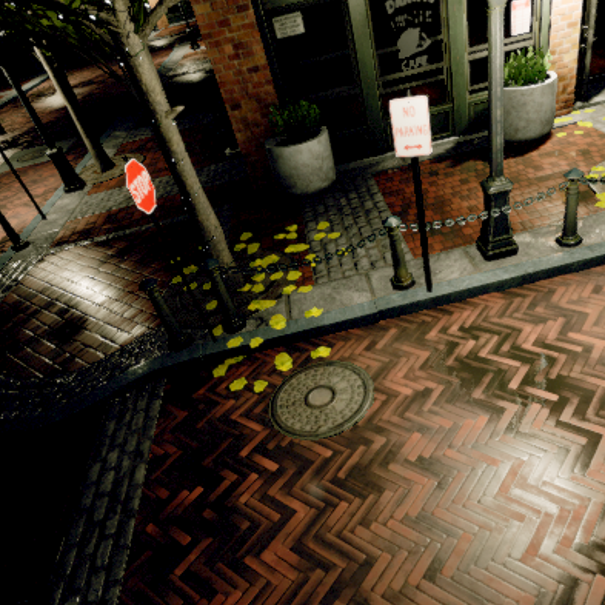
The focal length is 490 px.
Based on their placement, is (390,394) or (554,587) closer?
(554,587)

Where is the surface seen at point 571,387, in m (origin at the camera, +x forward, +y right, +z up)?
(3.98, 2.36, -0.74)

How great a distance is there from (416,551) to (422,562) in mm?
90

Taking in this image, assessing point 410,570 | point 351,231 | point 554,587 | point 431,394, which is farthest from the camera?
point 351,231

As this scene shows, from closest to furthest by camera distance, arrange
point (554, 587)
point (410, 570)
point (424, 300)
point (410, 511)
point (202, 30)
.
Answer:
point (554, 587), point (410, 570), point (410, 511), point (424, 300), point (202, 30)

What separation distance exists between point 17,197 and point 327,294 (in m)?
10.3

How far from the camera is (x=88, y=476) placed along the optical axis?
468cm

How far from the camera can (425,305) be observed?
17.7ft

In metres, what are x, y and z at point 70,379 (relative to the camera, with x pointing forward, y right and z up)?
(6.04, -2.65, -0.94)

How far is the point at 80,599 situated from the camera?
364 cm

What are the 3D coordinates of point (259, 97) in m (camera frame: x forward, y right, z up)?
(8.46, -0.60, 3.17)

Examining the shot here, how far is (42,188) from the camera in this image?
523 inches

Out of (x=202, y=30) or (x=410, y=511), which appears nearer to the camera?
(x=410, y=511)

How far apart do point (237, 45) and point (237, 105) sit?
2.67 feet

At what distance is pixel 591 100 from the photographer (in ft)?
29.0

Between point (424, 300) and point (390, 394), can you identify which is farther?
point (424, 300)

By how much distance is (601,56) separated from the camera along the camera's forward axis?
11.0 meters

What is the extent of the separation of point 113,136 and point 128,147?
1713mm

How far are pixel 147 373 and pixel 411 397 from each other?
292 centimetres

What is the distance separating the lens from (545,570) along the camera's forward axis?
9.28 feet

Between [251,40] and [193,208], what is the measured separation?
3.58m

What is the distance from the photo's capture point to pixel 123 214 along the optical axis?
10005 mm

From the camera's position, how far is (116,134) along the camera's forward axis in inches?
616
